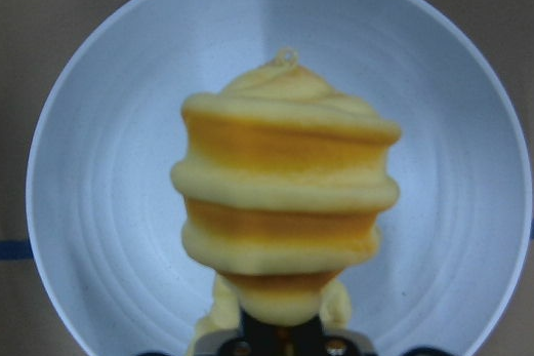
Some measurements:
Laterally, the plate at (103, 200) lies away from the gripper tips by 3 inches left.
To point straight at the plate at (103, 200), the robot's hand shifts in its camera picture up.
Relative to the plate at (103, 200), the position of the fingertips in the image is lower.
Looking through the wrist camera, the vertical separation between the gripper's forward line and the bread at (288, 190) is 2 inches up.
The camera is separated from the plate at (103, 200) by 8 inches.
